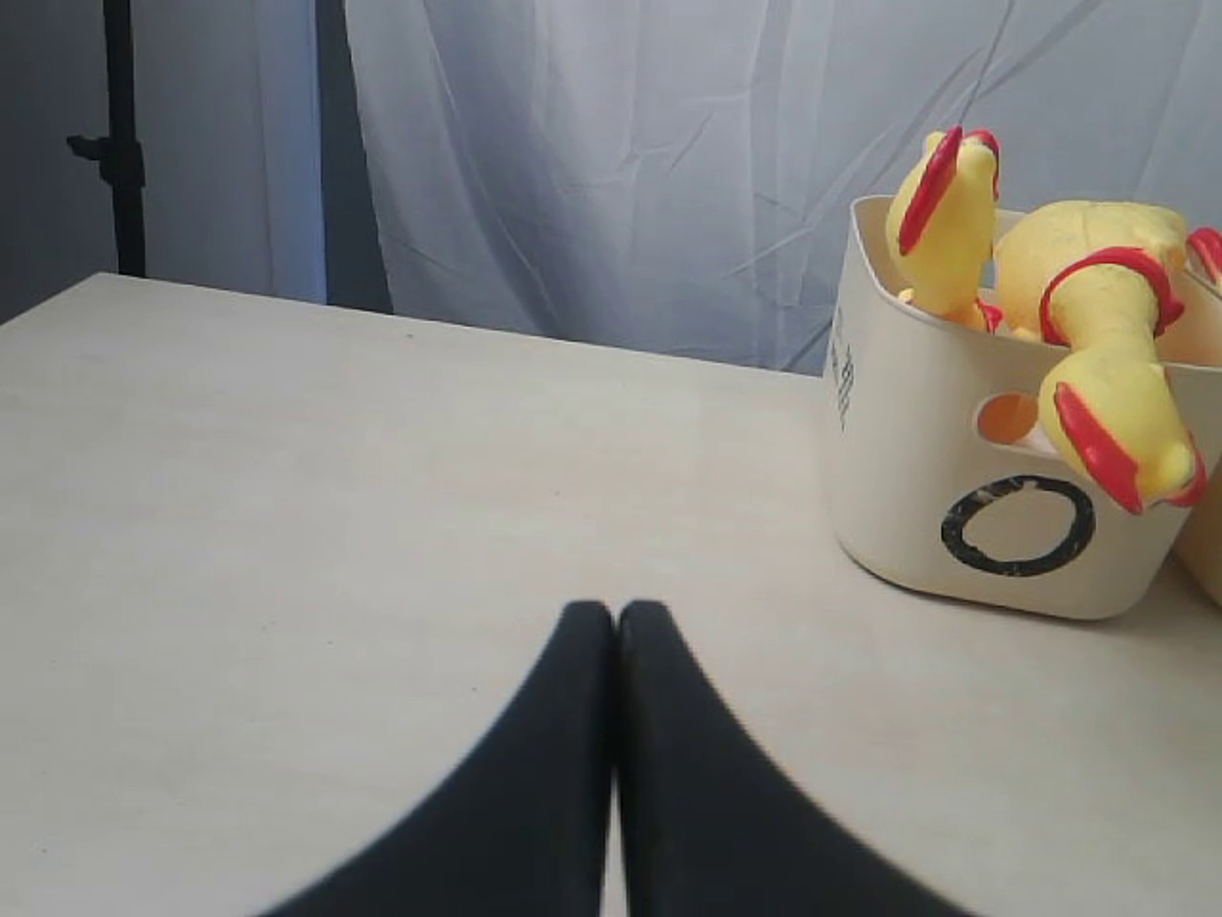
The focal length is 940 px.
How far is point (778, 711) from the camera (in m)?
0.389
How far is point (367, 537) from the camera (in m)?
0.462
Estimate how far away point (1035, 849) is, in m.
0.343
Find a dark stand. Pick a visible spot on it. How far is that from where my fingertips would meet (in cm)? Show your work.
Where the fingertips would meet: at (621, 666), depth ≈ 12.0 cm
Dark stand: at (125, 136), depth ≈ 76.0 cm
Ahead = object depth − fingertip depth = 76.0 − 12.0 = 64.0 cm
Right of the fingertips ≈ -38.8 cm
Down from the fingertips ≈ -25.6 cm
Distance = √(ahead² + right² + down²) = √(64.0² + (-38.8)² + (-25.6)²) = 79.1 cm
